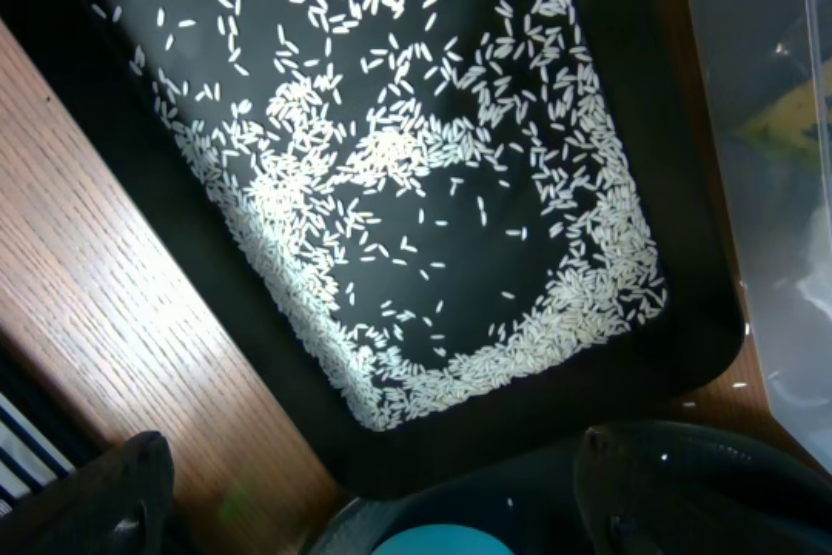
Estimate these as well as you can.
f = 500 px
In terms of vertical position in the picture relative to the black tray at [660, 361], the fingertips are further down.
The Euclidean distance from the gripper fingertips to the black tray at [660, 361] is 0.185 m.
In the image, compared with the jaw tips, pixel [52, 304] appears higher.
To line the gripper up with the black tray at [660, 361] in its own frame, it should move 0.130 m to the right and 0.061 m down.
